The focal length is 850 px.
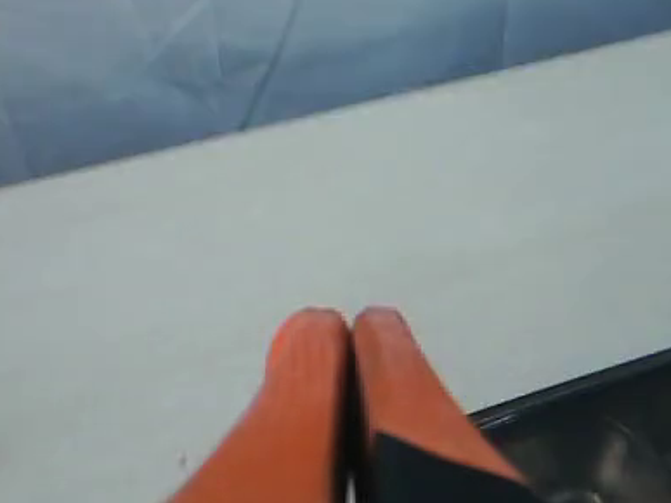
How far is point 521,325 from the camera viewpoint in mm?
486

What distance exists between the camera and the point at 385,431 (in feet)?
0.287

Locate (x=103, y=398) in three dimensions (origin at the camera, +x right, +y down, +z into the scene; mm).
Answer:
(-121, 75, 459)

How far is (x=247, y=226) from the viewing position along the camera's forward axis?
53.9cm

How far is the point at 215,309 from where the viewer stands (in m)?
0.496

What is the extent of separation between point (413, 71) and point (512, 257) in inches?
9.40

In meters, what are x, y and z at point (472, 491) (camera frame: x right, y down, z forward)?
(0.012, 0.020, 0.077)

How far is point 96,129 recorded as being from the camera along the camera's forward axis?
0.641 m

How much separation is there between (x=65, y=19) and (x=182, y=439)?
30.0 cm

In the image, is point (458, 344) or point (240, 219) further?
point (240, 219)

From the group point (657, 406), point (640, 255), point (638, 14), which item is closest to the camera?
point (657, 406)

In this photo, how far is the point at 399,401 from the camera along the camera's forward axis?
0.092m

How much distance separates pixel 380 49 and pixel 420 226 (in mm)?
198

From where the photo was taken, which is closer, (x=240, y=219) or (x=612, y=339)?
(x=612, y=339)

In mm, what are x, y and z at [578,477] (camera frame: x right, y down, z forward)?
(112, 103, 411)

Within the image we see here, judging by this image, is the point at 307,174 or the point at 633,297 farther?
the point at 307,174

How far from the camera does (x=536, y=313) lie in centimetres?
49.1

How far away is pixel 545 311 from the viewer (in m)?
0.492

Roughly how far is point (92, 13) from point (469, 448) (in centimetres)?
55.0

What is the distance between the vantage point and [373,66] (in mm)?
681

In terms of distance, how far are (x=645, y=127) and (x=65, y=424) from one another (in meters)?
0.423

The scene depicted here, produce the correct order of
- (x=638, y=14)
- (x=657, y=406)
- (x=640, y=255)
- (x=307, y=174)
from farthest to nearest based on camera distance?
(x=638, y=14) → (x=307, y=174) → (x=640, y=255) → (x=657, y=406)

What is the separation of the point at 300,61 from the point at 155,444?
1.081ft
